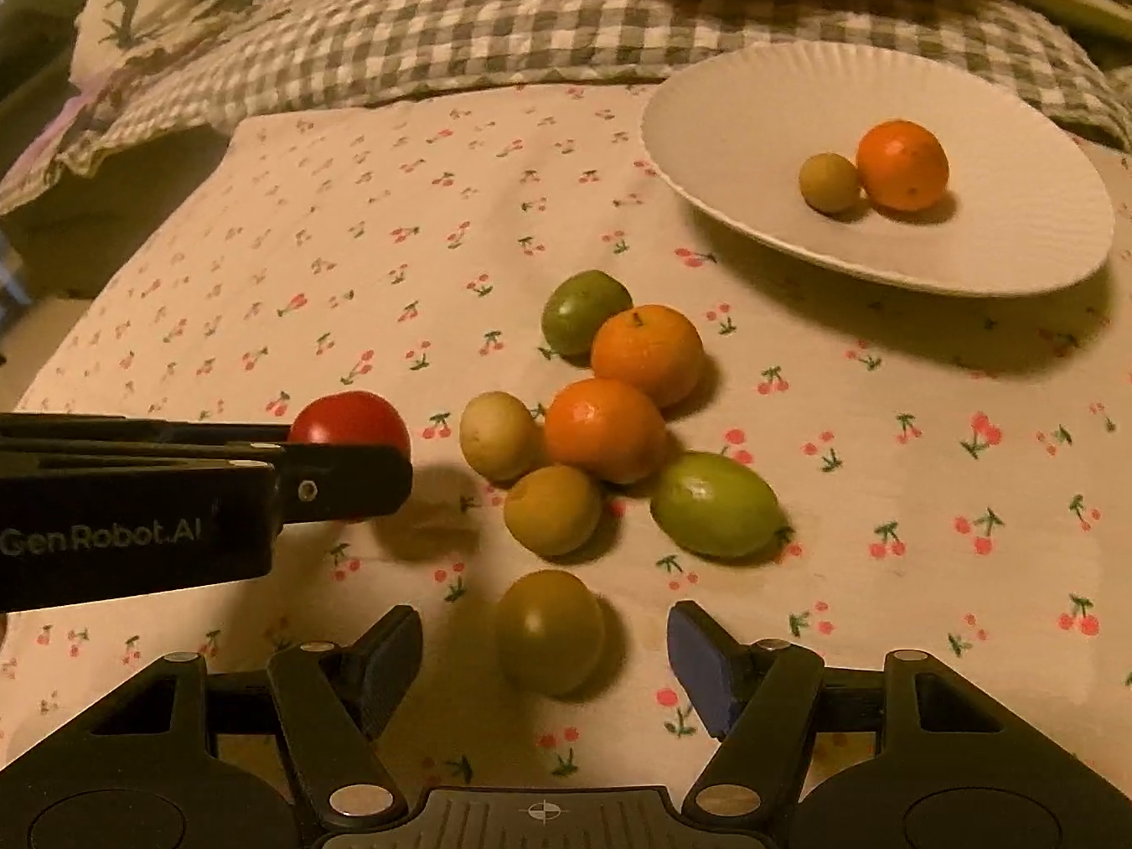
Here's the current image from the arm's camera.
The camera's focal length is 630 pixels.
Would the camera flash's light be weaker by the time it reached the olive-green fruit at pixel (550, 630) than at the small brownish fruit at pixel (829, 181)? Answer: no
If a scanner read the photo column by column starting from the right, which would it reach first: the yellowish fruit at pixel (552, 508) or the small brownish fruit at pixel (829, 181)? Answer: the small brownish fruit
Comparing closeness to the camera, which of these claims is accurate: the small brownish fruit at pixel (829, 181) is nearer or the olive-green fruit at pixel (550, 630) is nearer? Answer: the olive-green fruit is nearer
Which way should the gripper drift, right or left, to bump into the white plate at pixel (964, 240)? Answer: right
